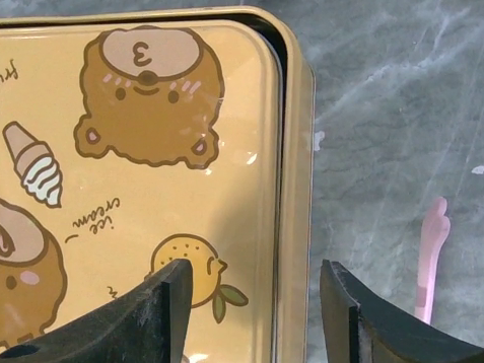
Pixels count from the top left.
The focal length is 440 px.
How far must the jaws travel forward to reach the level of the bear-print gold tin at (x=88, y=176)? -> Depth-wise, along the approach, the bear-print gold tin at (x=88, y=176) lies in front of the fingers by 4.2cm.
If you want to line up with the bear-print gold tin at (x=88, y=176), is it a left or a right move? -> From the hand's current position, the bear-print gold tin at (x=88, y=176) is to the left.
